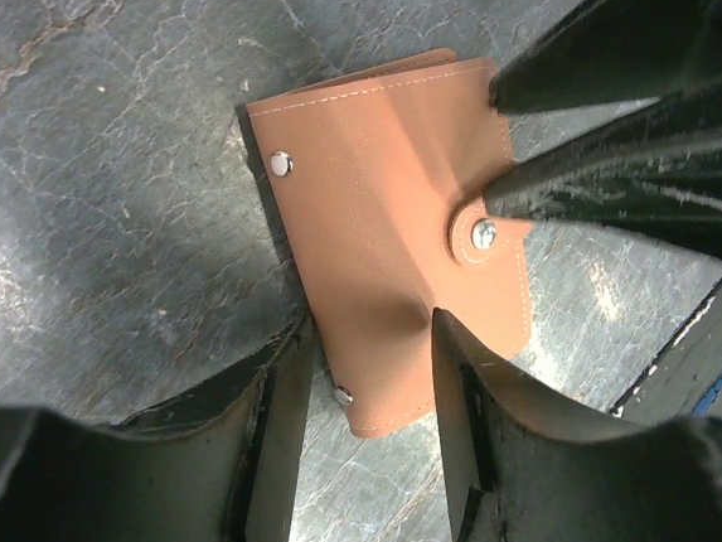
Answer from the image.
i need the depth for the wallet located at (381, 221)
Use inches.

5.4

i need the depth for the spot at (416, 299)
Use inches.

5.9

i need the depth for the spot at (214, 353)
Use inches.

5.6

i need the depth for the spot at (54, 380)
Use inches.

4.9

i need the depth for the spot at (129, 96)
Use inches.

4.6

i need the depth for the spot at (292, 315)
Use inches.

6.0

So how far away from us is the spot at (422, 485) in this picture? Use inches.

7.7

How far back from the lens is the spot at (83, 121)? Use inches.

4.5

